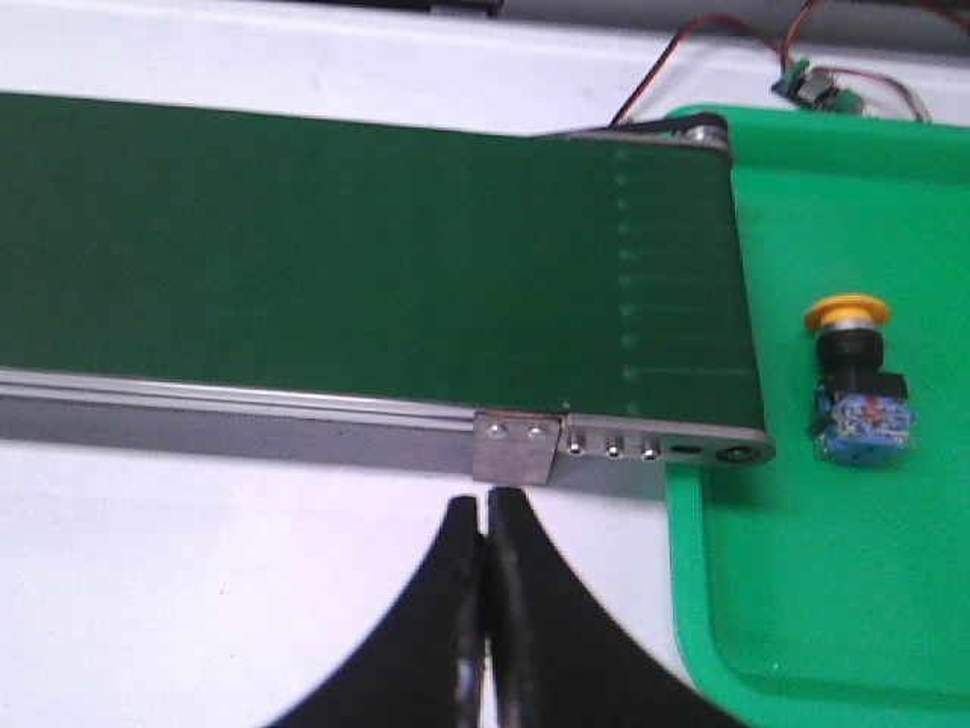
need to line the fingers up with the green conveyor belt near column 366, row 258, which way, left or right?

left

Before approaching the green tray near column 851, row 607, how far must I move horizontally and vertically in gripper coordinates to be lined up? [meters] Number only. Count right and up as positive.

(0.148, -0.135)

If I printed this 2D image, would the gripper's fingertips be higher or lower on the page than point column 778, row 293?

Lower.

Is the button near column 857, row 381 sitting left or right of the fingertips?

right

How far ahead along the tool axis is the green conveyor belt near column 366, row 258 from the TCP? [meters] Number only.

0.199

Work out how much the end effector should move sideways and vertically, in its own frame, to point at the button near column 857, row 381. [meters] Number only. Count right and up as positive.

(0.159, -0.054)

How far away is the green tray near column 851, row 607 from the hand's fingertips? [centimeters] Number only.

24.9

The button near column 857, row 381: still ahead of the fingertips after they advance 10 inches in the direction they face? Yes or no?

No.

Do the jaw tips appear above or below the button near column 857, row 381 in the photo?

Below.

